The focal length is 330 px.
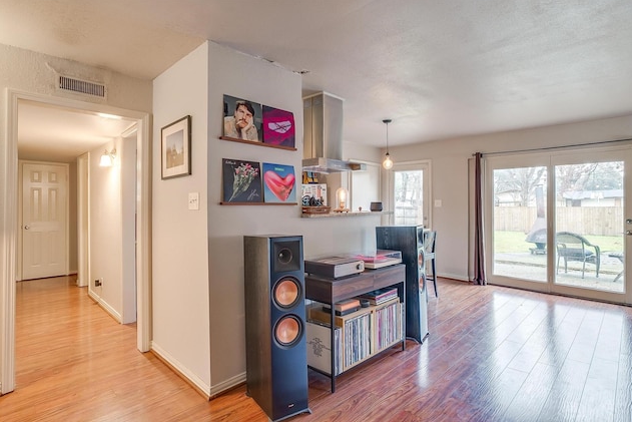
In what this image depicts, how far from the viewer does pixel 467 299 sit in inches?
179

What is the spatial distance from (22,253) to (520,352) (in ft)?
25.2

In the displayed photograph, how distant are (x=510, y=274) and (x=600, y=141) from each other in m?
2.20

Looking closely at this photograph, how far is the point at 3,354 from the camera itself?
7.57ft

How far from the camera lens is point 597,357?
2814 millimetres

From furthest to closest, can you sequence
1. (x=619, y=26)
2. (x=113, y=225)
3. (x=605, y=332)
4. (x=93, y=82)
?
(x=113, y=225)
(x=605, y=332)
(x=93, y=82)
(x=619, y=26)

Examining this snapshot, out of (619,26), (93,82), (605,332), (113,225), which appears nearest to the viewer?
(619,26)

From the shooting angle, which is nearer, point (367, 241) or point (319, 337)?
point (319, 337)

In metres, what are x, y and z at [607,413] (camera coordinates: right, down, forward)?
(1.81, 1.26, 2.06)

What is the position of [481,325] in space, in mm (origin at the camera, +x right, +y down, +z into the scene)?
(1784, 1231, 3581)

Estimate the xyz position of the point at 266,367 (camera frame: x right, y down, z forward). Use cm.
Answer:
(-30, 95, 201)

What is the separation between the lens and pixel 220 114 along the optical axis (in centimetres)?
229

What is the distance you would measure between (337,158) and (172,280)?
6.14ft

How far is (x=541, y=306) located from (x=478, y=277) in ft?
3.82

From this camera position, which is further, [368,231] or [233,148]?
[368,231]

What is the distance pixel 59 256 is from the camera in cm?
634

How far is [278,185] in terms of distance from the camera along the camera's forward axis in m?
2.59

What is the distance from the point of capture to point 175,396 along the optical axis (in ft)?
7.54

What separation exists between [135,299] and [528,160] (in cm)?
570

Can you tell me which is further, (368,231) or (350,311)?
(368,231)

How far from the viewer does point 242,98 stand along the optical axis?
94.9 inches

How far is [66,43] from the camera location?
230cm

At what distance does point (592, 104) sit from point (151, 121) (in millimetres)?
4704
